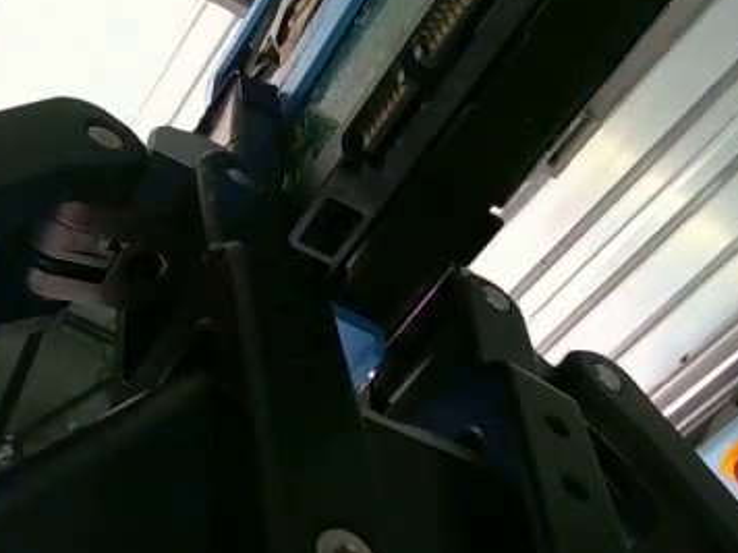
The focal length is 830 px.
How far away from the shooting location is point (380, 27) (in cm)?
12.9

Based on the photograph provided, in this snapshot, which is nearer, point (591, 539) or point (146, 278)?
point (591, 539)

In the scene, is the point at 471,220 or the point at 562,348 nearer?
the point at 471,220

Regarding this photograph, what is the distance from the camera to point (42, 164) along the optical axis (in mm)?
94

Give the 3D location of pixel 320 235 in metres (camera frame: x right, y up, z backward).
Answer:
(-0.007, 0.006, -0.122)

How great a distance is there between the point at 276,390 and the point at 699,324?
1.578ft

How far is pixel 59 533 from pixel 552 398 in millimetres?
63

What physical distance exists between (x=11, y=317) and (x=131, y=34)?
31.7 cm

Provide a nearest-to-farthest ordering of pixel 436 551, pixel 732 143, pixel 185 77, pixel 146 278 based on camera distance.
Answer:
pixel 436 551 < pixel 146 278 < pixel 185 77 < pixel 732 143

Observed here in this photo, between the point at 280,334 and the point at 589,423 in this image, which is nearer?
the point at 280,334

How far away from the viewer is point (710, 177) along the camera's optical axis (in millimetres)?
455

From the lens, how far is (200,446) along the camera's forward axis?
78 millimetres

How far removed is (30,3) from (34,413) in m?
1.304

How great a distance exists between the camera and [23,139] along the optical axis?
0.096 meters

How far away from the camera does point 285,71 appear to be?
0.545ft

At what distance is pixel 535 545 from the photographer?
82 millimetres

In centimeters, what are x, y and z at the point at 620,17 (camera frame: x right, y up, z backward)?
(3.2, 3.3, -10.7)

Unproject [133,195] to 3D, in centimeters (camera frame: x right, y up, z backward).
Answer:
(-3.2, 1.1, -10.8)

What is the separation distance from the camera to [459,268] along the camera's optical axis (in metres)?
0.130

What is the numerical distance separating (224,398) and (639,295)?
45.0 centimetres

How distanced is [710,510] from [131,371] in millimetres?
73

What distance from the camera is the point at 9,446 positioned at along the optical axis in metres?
1.239

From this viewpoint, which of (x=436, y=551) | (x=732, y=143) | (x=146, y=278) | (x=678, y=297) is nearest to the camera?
(x=436, y=551)
